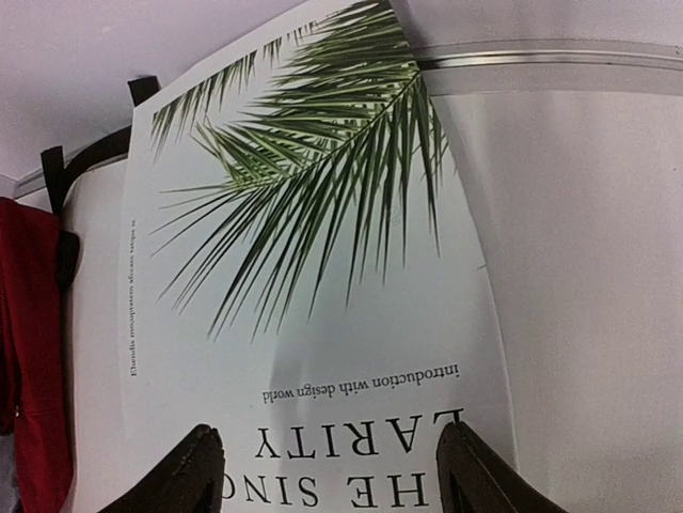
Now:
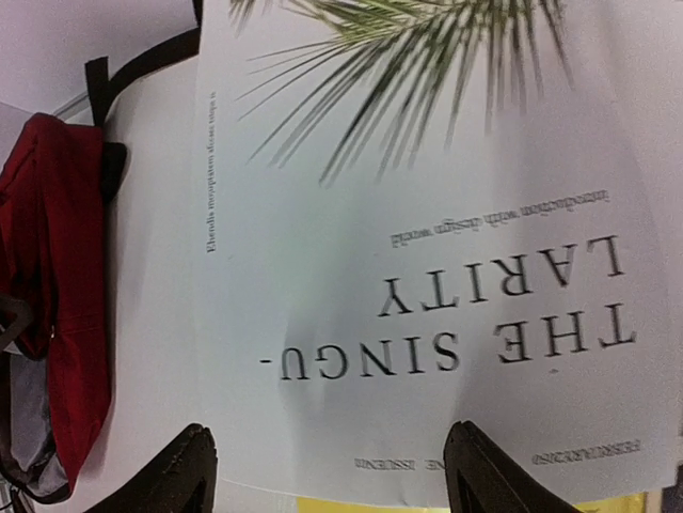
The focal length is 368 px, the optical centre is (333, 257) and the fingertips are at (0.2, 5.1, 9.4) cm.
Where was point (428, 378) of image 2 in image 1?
[295, 509]
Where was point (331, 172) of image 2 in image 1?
[216, 326]
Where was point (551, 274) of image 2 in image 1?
[397, 440]
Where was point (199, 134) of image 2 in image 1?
[122, 261]
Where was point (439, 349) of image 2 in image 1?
[303, 489]
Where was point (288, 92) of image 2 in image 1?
[189, 235]
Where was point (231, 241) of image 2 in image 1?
[147, 370]
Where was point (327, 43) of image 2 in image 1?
[221, 187]
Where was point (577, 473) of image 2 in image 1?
out of view
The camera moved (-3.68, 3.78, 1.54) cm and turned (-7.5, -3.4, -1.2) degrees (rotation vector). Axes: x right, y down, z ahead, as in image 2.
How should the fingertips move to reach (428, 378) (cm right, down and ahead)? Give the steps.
In image 1: (295, 509)
Lens distortion: too large to triangulate
Estimated depth ≈ 10.3 cm
Right of the camera ≈ 2.8 cm
Down from the camera ≈ 3.6 cm
Offset = (right, down, depth) - fingertips = (2.8, 3.6, 10.3) - (0.2, 5.1, 9.4) = (2.6, -1.5, 0.9) cm
Between the fingers? maybe
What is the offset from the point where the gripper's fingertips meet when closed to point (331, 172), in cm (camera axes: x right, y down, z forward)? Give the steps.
In image 1: (216, 326)
Lens distortion: small
Corrected for the turn = (216, 326) rotated by (7.5, 3.4, 1.2) degrees = (240, 274)
Disparity in y = 274 - 172 = 102 px
Pixels from centre = 274 - 257 = 17 px
Depth = (focal length * move down - pixels from centre * move ahead) / disparity = (368 * 3.78 - 17 * 1.54) / 102 = (1391.04 - 26.18) / 102 = 1364.86 / 102 = 13.4 cm
Right of the camera = (x - centre x) * depth / focal length = (331 - 333) * 13.4 / 368 = -0.1 cm
Down from the camera = (y - centre y) * depth / focal length = (172 - 257) * 13.4 / 368 = -3.1 cm
Offset = (right, down, depth) - fingertips = (-0.1, -3.1, 13.4) - (0.2, 5.1, 9.4) = (-0.3, -8.2, 4.0) cm
Between the fingers? no
